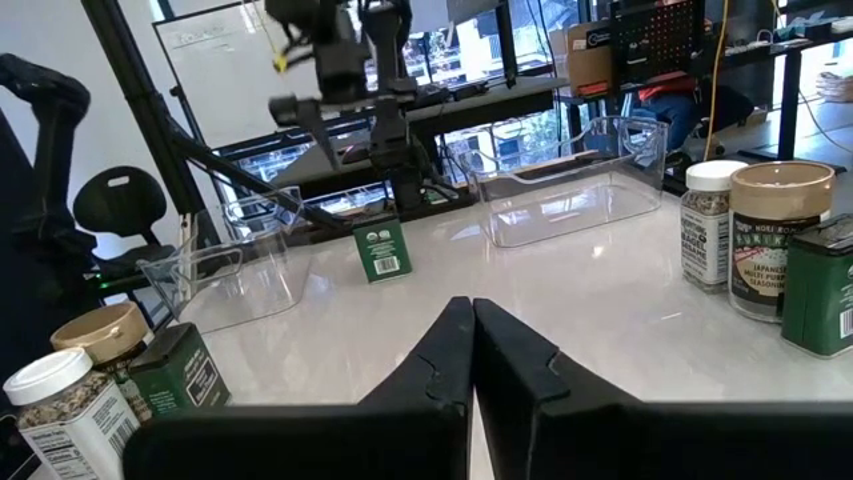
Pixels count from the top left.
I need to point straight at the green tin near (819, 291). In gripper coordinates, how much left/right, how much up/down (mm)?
right: 237 millimetres, then down: 69 millimetres
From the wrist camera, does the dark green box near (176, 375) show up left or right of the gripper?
left
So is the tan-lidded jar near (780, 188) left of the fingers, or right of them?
right
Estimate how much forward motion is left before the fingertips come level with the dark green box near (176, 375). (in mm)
169 millimetres
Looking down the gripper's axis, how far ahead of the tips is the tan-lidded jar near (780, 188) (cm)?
18.4 centimetres
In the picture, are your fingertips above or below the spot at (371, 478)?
above
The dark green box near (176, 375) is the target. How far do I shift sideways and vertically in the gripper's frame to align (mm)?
left: 201 millimetres, then down: 150 millimetres
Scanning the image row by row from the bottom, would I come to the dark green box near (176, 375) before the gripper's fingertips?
yes
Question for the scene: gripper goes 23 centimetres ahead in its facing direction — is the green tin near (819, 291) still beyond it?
no
